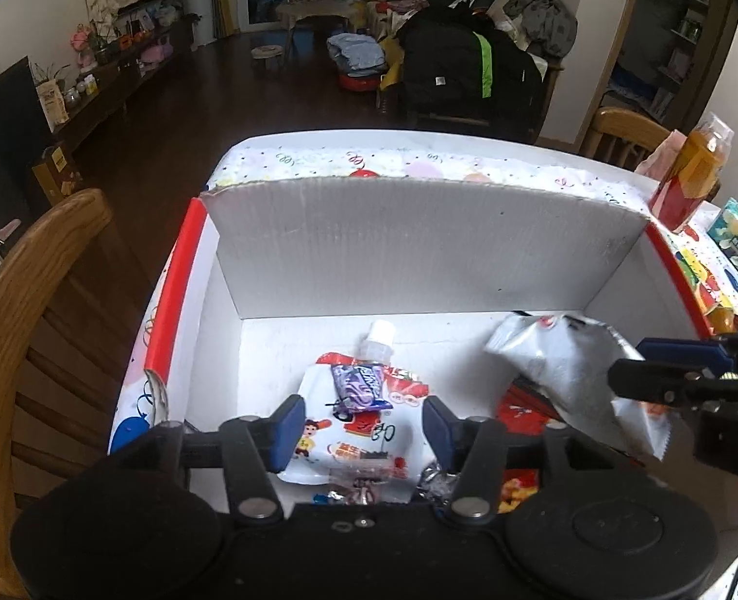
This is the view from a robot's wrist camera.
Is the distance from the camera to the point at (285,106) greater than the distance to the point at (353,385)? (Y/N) Y
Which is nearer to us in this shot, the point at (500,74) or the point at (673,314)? point at (673,314)
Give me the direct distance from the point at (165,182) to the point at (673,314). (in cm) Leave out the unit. 185.4
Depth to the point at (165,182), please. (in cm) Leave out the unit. 148.8
